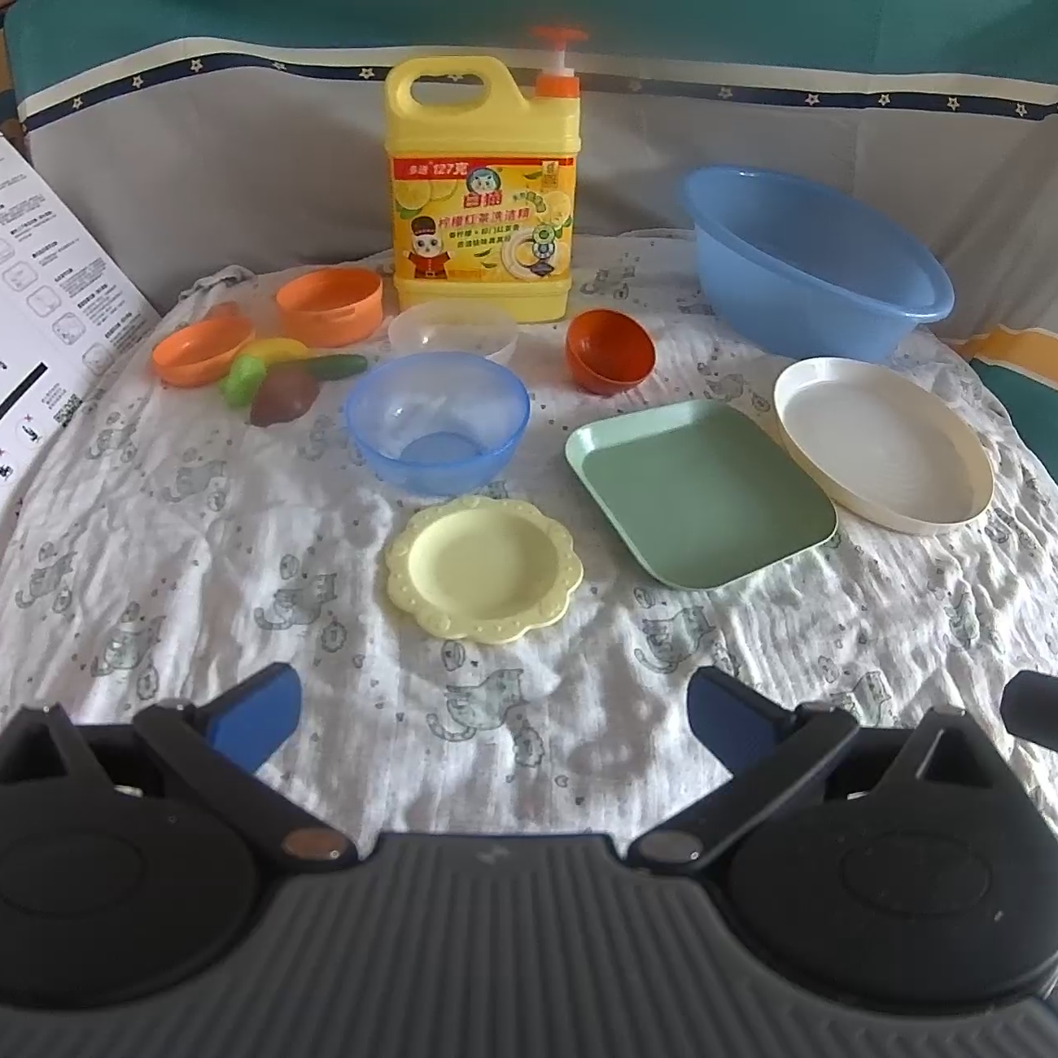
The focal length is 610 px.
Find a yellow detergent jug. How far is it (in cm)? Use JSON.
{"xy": [483, 192], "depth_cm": 41.5}
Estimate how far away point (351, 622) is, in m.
0.29
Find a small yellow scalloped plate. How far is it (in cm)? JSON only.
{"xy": [483, 568], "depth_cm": 31.4}
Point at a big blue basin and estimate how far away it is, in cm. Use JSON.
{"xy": [811, 261], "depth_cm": 55.3}
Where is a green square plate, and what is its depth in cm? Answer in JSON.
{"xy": [699, 491], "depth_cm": 35.5}
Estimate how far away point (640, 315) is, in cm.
49.1
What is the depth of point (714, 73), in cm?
44.2
